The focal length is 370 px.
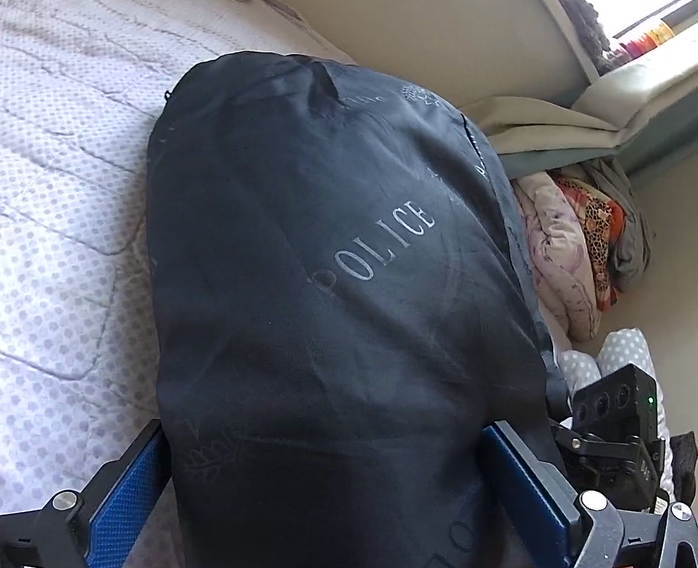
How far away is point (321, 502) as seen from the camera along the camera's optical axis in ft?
0.257

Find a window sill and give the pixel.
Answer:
[691,53]

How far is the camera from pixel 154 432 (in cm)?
9.4

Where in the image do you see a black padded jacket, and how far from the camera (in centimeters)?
(335, 284), 10.2 centimeters

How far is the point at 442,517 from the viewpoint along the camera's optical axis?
0.086 meters

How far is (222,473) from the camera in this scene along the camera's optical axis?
0.085m

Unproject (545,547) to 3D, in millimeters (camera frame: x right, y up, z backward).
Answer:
(49, -60, -61)

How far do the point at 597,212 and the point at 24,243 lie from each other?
0.953 meters

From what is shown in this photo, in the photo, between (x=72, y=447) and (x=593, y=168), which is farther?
(x=593, y=168)

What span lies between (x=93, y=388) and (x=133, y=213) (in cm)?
10.6

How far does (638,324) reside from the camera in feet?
2.953

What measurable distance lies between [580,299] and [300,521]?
3.176 ft

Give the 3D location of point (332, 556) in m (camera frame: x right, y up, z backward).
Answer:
(-0.003, -0.066, -0.071)

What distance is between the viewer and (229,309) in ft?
0.329

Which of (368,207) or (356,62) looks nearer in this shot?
(368,207)

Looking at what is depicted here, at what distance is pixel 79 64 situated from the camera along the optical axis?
0.198 metres

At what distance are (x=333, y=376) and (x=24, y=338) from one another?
12.9cm

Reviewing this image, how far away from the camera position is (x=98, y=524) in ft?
0.174

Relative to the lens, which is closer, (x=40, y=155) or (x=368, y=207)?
(x=368, y=207)
